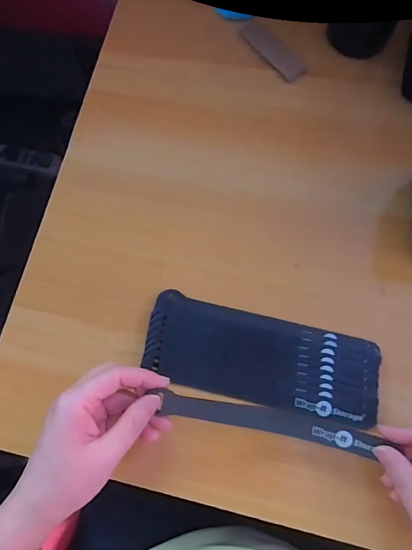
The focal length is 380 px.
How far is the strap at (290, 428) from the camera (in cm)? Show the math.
Opposite edges: (149, 393), (399, 446)
Real size ≈ 20.5 cm
Size in pixels = sqrt((399 - 149)^2 + (446 - 393)^2) = 256 px
Depth = focal length * real size / size in pixels = 380 * 20.5 / 256 = 30.4 cm
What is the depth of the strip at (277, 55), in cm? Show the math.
Opposite edges: (245, 23), (301, 76)
Real size ≈ 8.8 cm
Size in pixels = sqrt((301 - 245)^2 + (76 - 23)^2) = 77 px
Depth = focal length * real size / size in pixels = 380 * 8.8 / 77 = 43.4 cm
